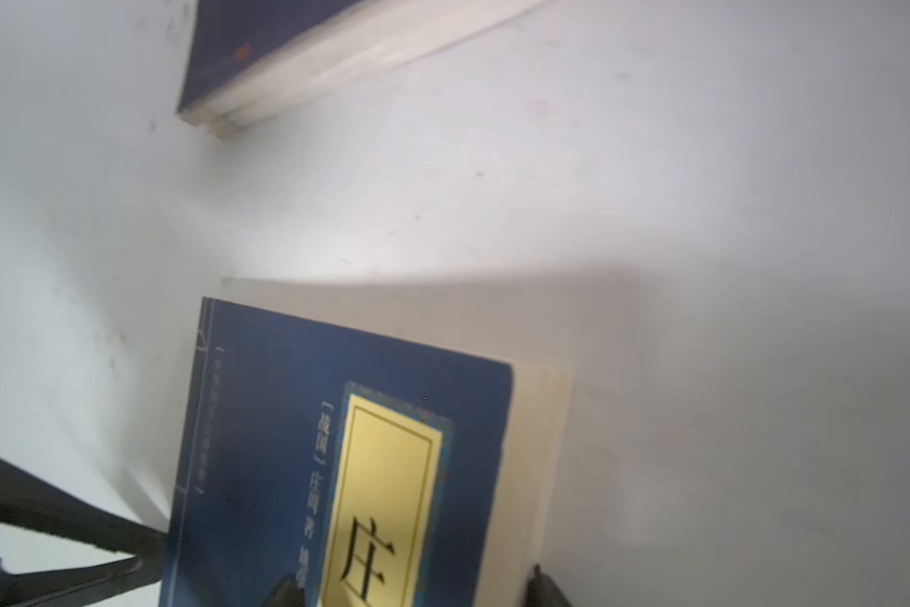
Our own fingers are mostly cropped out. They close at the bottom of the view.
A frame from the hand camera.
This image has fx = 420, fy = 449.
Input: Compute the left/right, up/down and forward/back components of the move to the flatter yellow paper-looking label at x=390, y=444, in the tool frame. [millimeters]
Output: left by 3, up by 34, forward by 9
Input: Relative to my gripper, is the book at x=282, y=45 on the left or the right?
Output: left
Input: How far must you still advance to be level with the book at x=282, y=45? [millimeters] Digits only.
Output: 91
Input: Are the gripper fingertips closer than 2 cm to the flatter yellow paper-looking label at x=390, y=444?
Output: nope
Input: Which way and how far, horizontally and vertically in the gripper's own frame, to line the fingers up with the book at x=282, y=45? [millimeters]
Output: left by 37, up by 111
